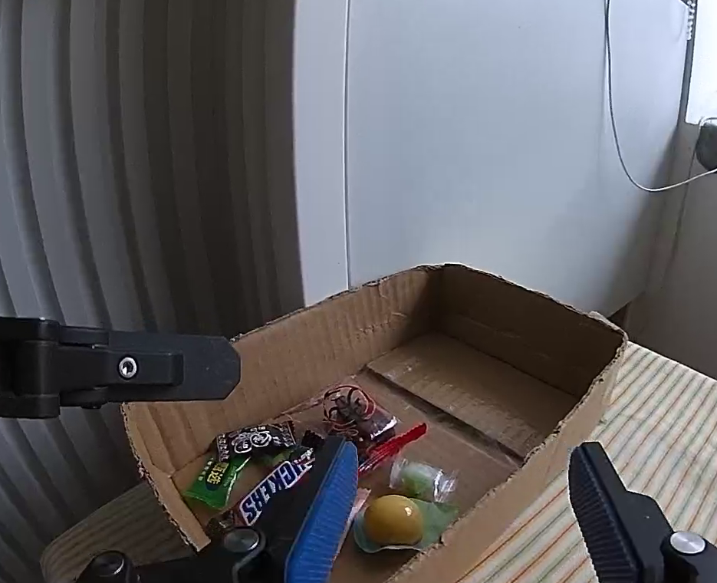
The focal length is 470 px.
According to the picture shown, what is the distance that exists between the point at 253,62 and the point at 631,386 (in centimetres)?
35.0

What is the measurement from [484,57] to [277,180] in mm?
186

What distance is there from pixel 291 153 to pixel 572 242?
1.226 feet

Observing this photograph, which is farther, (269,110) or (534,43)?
(534,43)

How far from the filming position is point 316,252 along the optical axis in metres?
0.295

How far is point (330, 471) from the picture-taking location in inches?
3.94

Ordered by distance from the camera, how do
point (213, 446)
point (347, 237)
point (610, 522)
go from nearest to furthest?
point (610, 522), point (213, 446), point (347, 237)

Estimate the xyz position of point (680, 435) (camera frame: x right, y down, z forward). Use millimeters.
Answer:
(208, 94, 247)

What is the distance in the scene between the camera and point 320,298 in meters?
0.309

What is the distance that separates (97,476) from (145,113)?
32.9 centimetres

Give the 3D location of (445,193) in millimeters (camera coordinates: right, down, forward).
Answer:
(66, -76, 357)

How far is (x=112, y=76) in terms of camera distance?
293 mm

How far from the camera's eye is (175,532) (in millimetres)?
222

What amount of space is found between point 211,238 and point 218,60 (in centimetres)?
14.5

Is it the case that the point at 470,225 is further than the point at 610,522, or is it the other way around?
the point at 470,225

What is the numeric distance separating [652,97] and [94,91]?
63.8cm

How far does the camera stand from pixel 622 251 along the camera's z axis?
60.0 centimetres

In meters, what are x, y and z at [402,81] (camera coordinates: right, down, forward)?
(0.024, -0.140, 0.293)

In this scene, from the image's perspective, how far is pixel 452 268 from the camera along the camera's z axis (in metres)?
0.350

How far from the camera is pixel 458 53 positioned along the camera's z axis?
1.016ft

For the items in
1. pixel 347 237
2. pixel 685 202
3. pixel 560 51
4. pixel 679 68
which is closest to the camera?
pixel 347 237

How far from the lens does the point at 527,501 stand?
206 mm

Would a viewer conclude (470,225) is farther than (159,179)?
Yes
